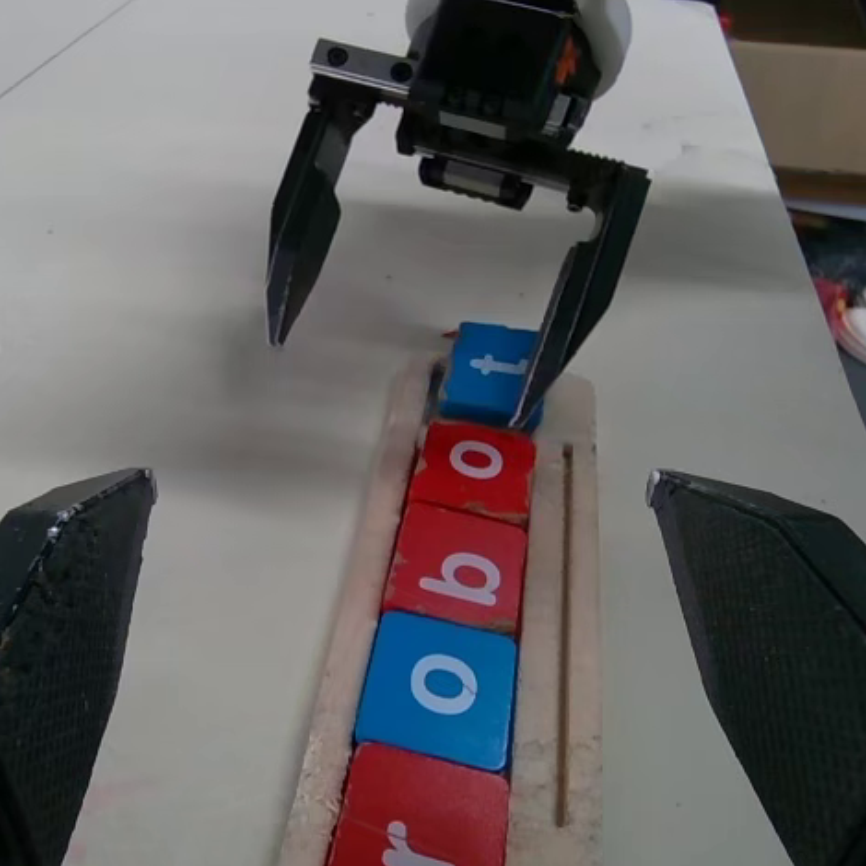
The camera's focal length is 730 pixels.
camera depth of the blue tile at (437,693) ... 14.6 cm
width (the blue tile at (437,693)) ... 2.9 cm
